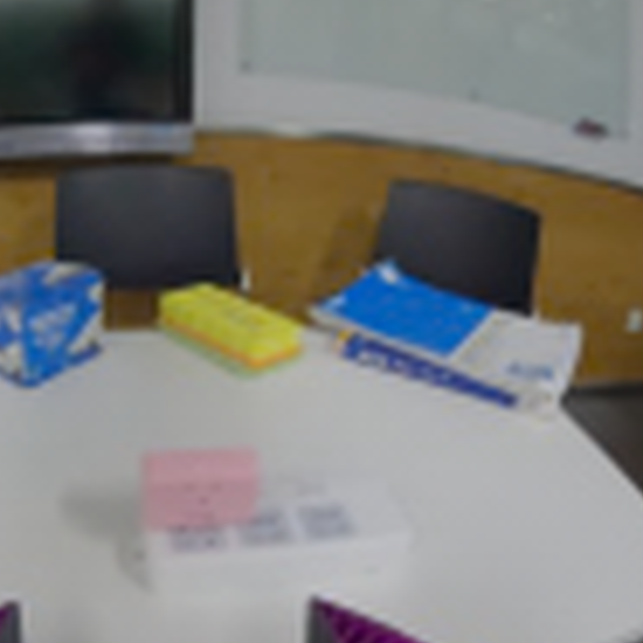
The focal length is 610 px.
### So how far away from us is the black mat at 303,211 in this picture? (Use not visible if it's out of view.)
not visible

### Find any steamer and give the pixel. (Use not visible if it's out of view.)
not visible

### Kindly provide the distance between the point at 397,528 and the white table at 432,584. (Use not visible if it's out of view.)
Roughly 4.9 cm in a straight line.

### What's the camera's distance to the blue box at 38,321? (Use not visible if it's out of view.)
52.0 cm.

